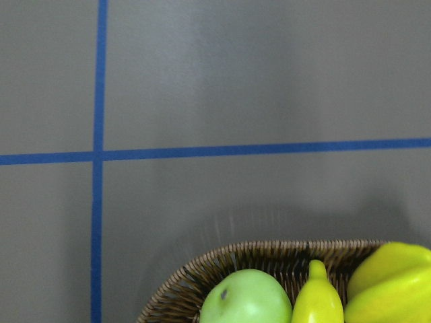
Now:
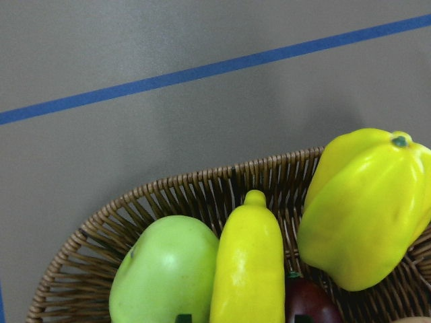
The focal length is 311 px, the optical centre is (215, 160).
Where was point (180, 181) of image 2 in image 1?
[265, 245]
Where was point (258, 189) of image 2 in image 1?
[320, 259]
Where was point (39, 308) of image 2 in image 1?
[144, 320]
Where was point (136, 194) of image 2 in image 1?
[231, 249]
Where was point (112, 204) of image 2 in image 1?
[211, 253]
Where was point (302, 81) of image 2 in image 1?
[365, 169]
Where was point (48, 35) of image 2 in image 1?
[165, 90]
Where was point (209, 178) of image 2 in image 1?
[287, 248]
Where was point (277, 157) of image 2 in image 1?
[342, 242]
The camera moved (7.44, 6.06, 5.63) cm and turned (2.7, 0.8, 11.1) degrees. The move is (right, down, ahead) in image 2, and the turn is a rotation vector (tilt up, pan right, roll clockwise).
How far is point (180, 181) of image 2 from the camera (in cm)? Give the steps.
In image 1: (265, 245)
Lens distortion: small
Without the rotation = (265, 245) rotated by (-2.7, -0.8, -11.1) degrees = (278, 250)
Parallax in x = 278 - 180 = 98 px
Pixels from centre = 278 - 215 = 63 px
Depth = (focal length * move right - pixels from centre * move ahead) / parallax = (311 * 7.44 - 63 * 5.63) / 98 = (2313.84 - 354.69) / 98 = 1959.15 / 98 = 20.0 cm
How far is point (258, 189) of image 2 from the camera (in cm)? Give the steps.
In image 1: (320, 259)
Lens distortion: small
Without the rotation = (320, 259) rotated by (-2.7, -0.8, -11.1) degrees = (335, 253)
Parallax in x = 335 - 258 = 77 px
Pixels from centre = 335 - 215 = 120 px
Depth = (focal length * move right - pixels from centre * move ahead) / parallax = (311 * 7.44 - 120 * 5.63) / 77 = (2313.84 - 675.6) / 77 = 1638.24 / 77 = 21.3 cm
